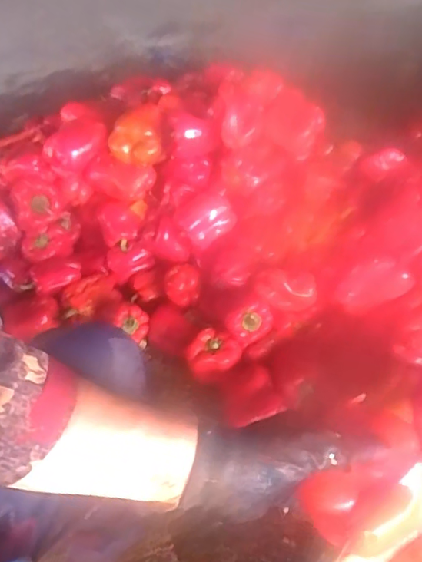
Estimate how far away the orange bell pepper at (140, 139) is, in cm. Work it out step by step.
Edges: (146, 104), (146, 166)
Actual span ≈ 11.0 cm
Span in the image = 166 − 104 = 62 px
Focal length ≈ 530 px
Depth = focal length × actual span / span in the image = 530 × 11.0 / 62 = 94.0 cm
